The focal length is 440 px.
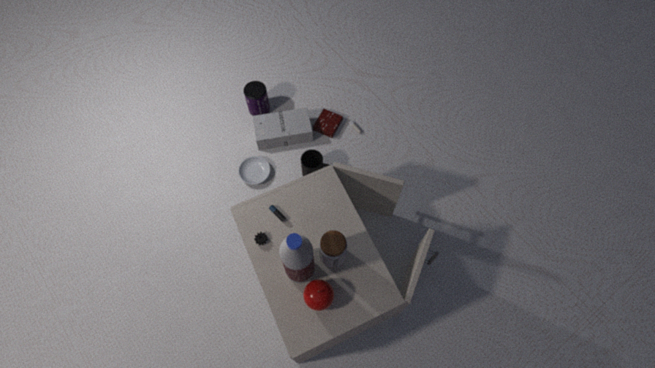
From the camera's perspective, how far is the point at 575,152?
4.686ft

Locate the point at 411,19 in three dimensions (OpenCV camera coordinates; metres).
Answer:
(0.323, -0.631, 1.672)

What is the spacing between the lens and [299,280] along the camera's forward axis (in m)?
0.975

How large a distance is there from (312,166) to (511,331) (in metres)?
0.744

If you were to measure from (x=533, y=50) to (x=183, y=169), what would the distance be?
1.312m

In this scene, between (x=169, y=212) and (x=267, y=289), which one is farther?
(x=169, y=212)

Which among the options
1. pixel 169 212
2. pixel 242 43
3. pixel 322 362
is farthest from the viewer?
pixel 242 43

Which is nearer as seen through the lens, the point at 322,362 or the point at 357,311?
the point at 357,311

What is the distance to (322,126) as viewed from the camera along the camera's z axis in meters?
1.437

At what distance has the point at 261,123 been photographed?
4.592 feet

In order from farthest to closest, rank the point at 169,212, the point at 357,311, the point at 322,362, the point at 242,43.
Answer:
the point at 242,43 → the point at 169,212 → the point at 322,362 → the point at 357,311

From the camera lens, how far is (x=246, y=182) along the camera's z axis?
135.7cm

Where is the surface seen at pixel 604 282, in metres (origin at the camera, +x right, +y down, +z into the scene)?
(0.793, 0.281, 1.249)

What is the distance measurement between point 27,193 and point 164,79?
1.873 feet

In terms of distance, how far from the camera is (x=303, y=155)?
1327 mm

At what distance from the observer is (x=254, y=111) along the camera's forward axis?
1.448 meters

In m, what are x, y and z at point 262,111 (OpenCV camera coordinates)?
(-0.217, -0.241, 1.451)

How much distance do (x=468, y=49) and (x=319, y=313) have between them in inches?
45.02

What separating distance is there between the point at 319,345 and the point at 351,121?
0.761 m

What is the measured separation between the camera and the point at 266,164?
1.390 m

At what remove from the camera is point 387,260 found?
1275 mm

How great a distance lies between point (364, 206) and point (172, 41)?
96.3cm
